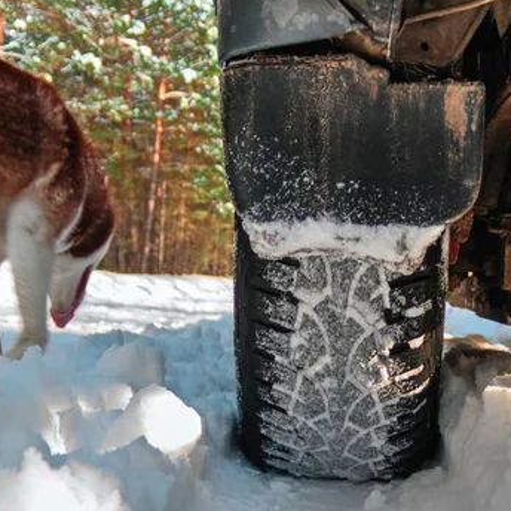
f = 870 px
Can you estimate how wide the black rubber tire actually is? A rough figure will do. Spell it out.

Eleven inches.

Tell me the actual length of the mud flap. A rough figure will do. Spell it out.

Twelve inches.

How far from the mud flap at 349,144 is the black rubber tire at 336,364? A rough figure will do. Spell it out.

Eleven inches.

